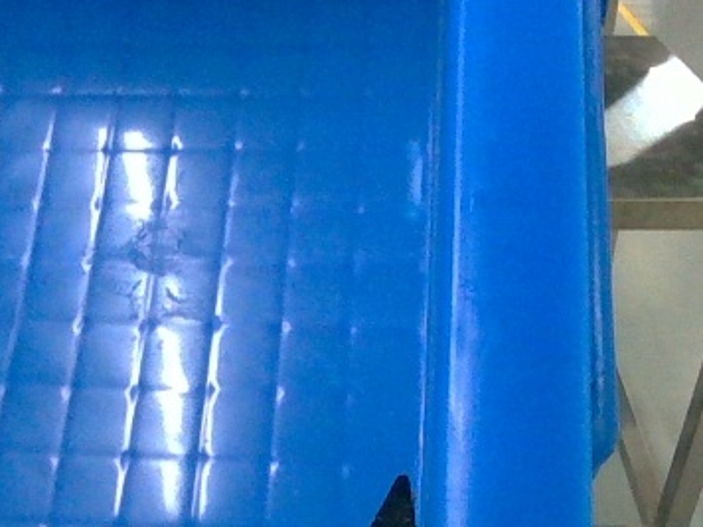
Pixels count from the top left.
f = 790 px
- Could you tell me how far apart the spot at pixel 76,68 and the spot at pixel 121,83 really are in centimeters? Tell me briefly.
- roughly 1.9 centimeters
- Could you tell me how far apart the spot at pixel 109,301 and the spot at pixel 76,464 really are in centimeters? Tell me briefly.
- roughly 5.2 centimeters
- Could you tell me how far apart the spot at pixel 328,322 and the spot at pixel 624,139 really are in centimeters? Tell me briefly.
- roughly 85.6 centimeters
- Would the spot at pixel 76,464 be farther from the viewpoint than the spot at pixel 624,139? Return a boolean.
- false
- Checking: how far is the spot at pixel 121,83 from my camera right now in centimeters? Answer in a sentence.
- The depth is 28.1 centimeters.
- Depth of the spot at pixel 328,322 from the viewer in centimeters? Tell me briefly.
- 24.3 centimeters from the camera.
